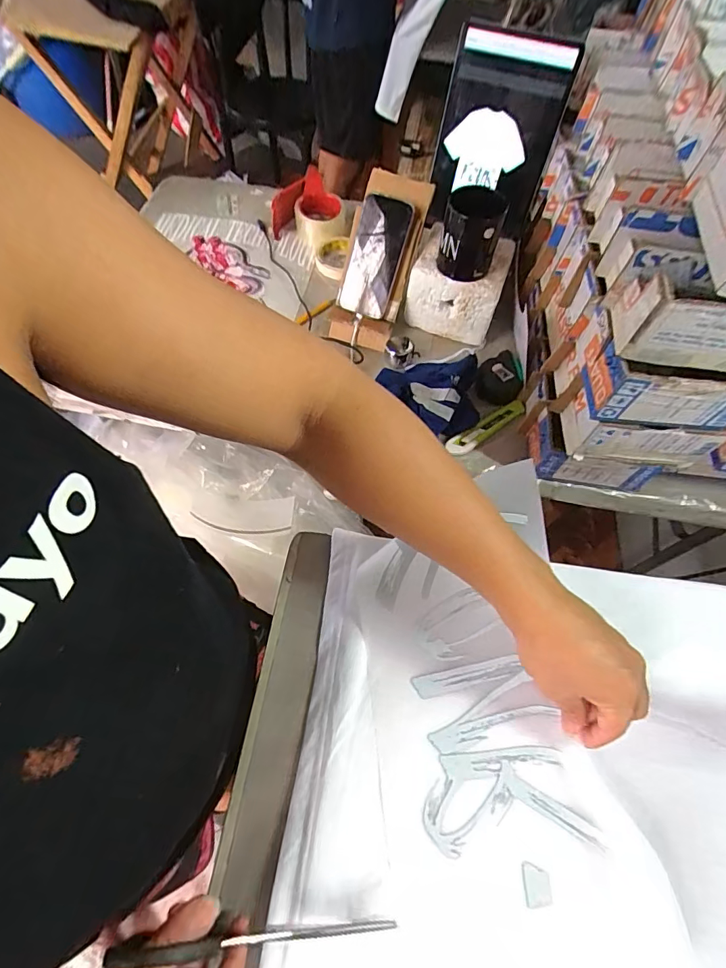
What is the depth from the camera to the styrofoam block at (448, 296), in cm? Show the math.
Opposite edges: (504, 238), (468, 346)
Actual span across the line of sight ≈ 18.9 cm
Span in pixels = √((504 − 468)² + (346 − 238)²) = 114 px
Focal length ≈ 450 px
Depth = focal length × actual span ÷ span in pixels = 450 × 18.9 ÷ 114 = 74.6 cm
